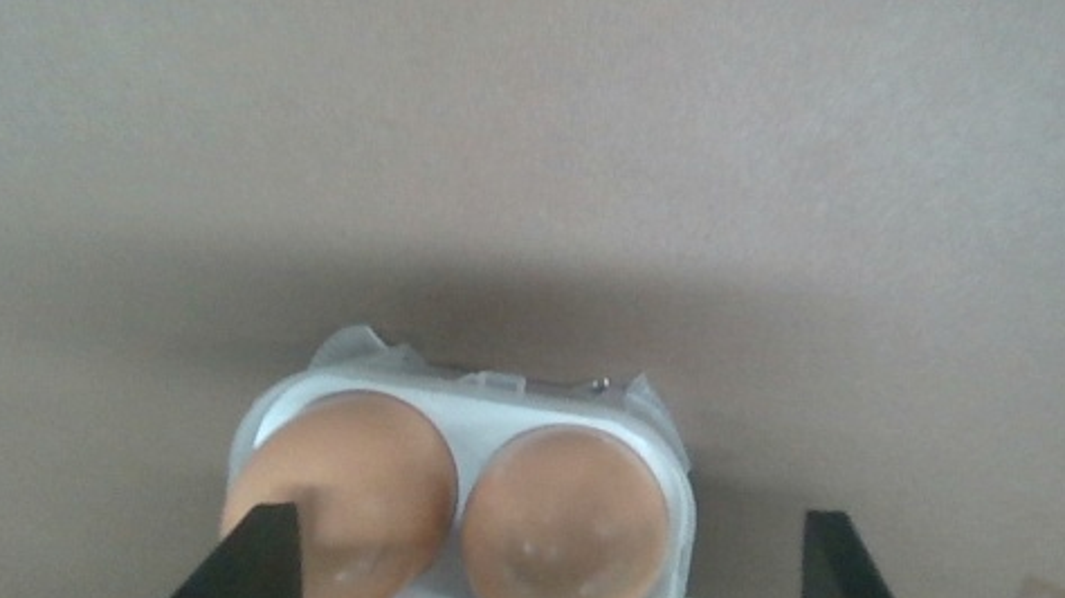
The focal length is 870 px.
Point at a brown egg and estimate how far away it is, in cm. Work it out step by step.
Pixel: (365, 466)
Edge pixels: (283, 425), (413, 577)
Apparent size = √((413 − 283)² + (577 − 425)²) = 200 px
Actual size ≈ 4.1 cm
Depth = focal length × actual size / apparent size = 870 × 4.1 / 200 = 17.8 cm
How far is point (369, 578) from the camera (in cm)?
16.8
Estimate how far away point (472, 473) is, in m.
0.191
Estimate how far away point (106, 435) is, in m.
0.228
